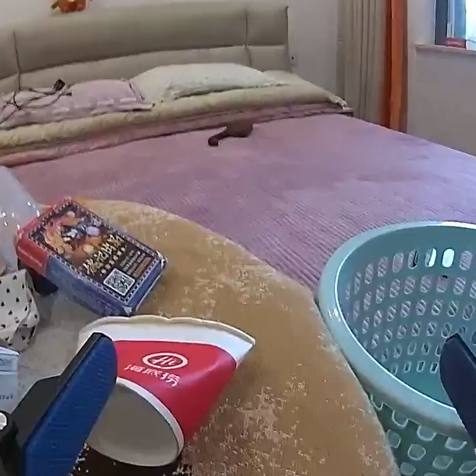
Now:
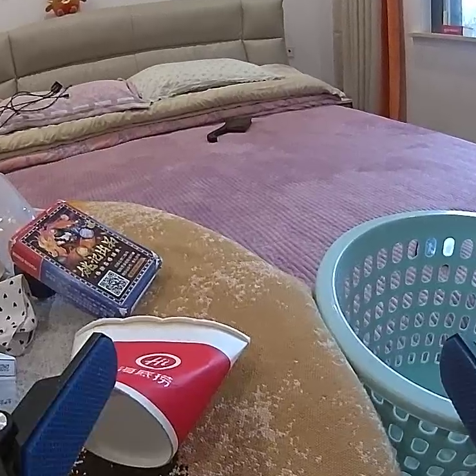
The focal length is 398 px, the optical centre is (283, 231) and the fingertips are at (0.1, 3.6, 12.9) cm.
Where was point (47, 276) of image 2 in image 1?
[52, 272]
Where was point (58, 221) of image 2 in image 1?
[65, 218]
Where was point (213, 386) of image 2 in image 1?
[219, 386]
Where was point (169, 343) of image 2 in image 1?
[175, 343]
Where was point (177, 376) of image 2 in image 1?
[184, 375]
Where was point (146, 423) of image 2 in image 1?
[153, 421]
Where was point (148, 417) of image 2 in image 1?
[155, 415]
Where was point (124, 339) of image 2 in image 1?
[130, 337]
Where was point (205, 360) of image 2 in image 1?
[211, 360]
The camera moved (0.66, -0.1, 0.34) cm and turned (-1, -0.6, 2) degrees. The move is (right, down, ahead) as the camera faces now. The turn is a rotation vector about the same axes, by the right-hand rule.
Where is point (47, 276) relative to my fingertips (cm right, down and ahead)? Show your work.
Match in image 1: (52, 272)
Lens distortion: too large to triangulate
Depth by eye ≈ 21.5 cm
Right of the camera ≈ -14.7 cm
Down from the camera ≈ 2.8 cm
Offset = (right, down, depth) − fingertips = (-14.7, 2.8, 21.5) − (0.1, 3.6, 12.9) = (-14.8, -0.8, 8.6) cm
Would the fingertips close on that exact spot? no
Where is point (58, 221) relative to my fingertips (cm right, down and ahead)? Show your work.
Match in image 1: (65, 218)
Lens distortion: too large to triangulate
Depth by eye ≈ 23.9 cm
Right of the camera ≈ -15.3 cm
Down from the camera ≈ -0.7 cm
Offset = (right, down, depth) − fingertips = (-15.3, -0.7, 23.9) − (0.1, 3.6, 12.9) = (-15.4, -4.3, 11.0) cm
Would the fingertips close on that exact spot? no
